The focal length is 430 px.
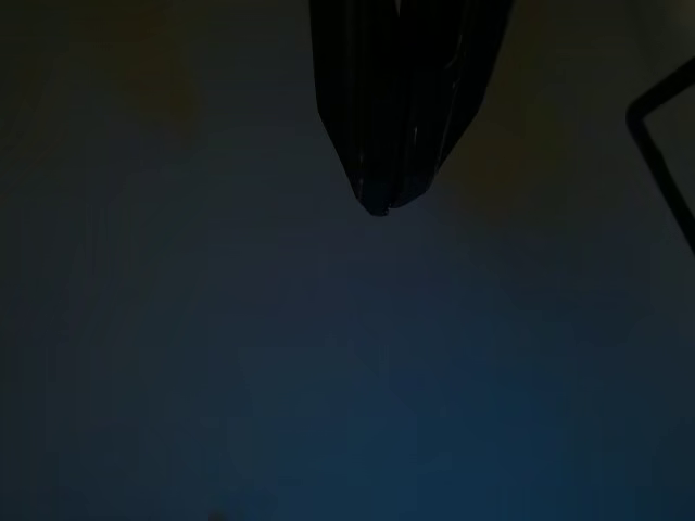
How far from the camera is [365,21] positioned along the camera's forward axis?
0.06m
